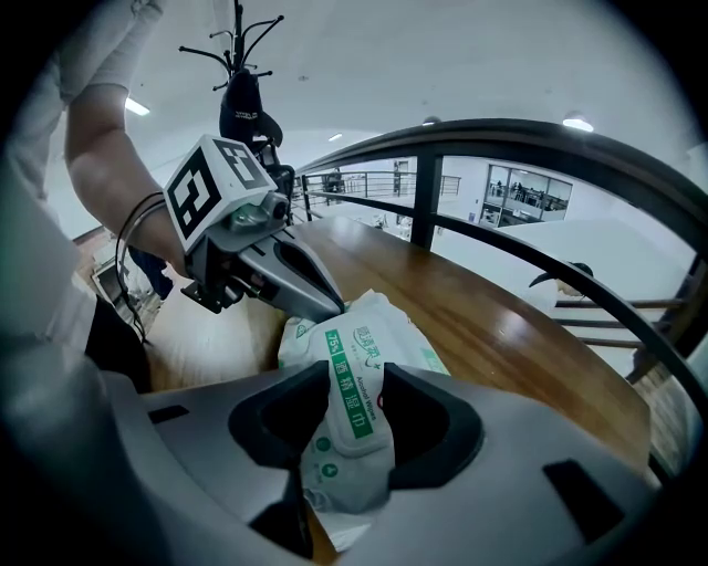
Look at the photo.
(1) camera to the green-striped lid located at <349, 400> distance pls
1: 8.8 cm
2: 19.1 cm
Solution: 1
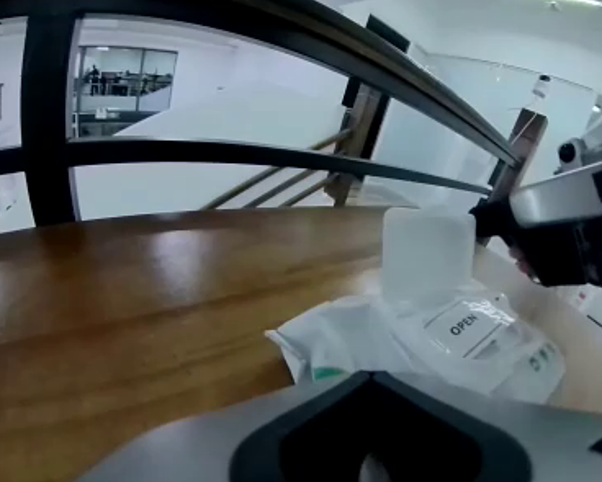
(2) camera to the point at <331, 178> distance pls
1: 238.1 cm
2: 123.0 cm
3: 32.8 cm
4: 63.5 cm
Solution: 1
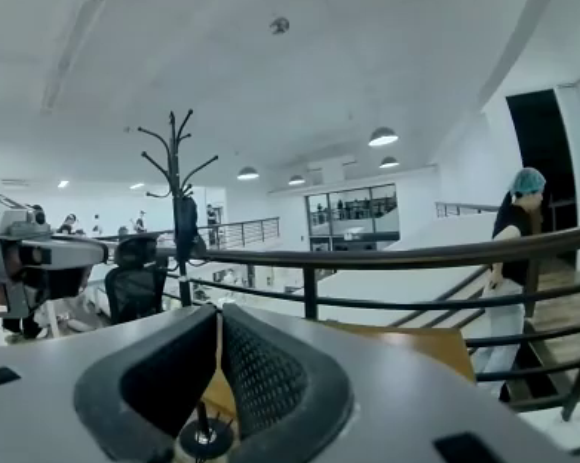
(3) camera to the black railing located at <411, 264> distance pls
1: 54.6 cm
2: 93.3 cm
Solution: 2
